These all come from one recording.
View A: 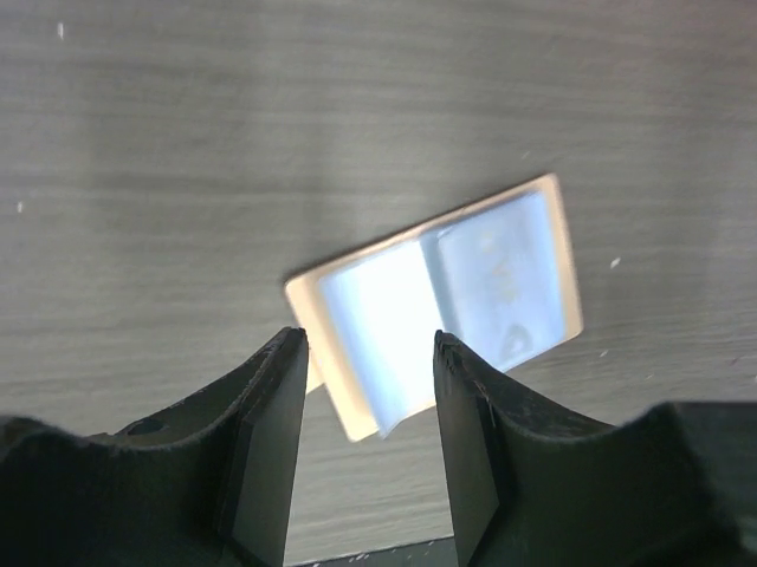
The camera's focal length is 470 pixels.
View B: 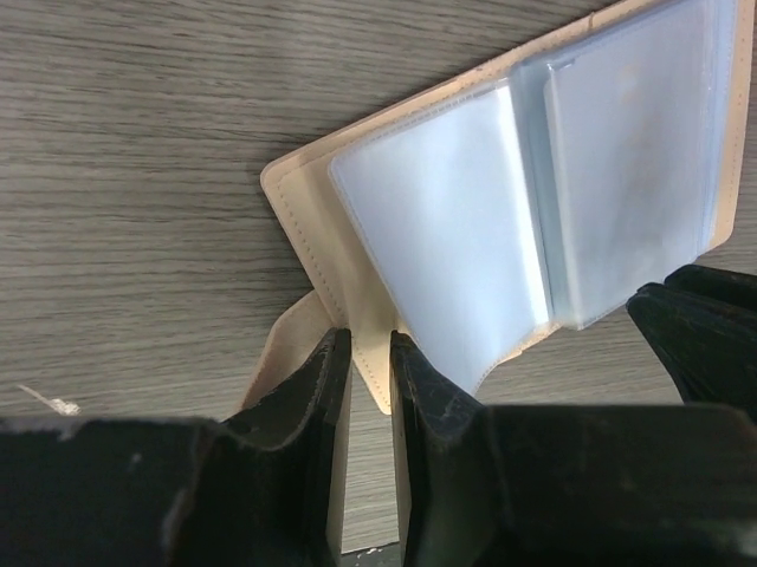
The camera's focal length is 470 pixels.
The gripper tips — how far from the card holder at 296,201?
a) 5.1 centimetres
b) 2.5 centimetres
a)
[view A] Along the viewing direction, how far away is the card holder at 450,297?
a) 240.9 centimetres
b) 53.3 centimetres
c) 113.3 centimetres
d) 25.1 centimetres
d)
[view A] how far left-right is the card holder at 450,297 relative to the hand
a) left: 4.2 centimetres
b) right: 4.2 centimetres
b)
